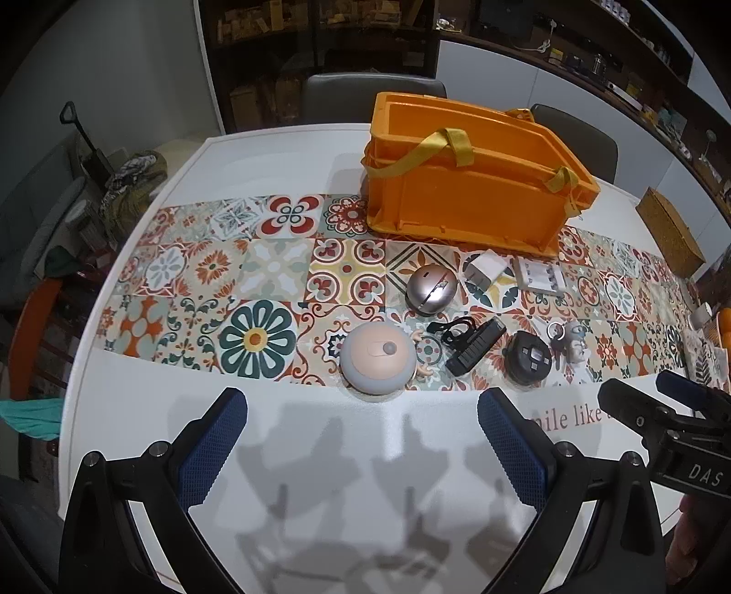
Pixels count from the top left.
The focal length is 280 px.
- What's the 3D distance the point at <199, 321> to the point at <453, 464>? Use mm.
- about 319 millimetres
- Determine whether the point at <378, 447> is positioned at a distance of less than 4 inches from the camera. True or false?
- false
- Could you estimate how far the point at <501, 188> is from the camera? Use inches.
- about 10.6 inches
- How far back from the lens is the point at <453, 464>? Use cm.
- about 22.6 centimetres
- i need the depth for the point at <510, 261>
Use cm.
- about 35.0 centimetres
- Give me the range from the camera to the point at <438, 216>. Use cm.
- about 33.4 centimetres
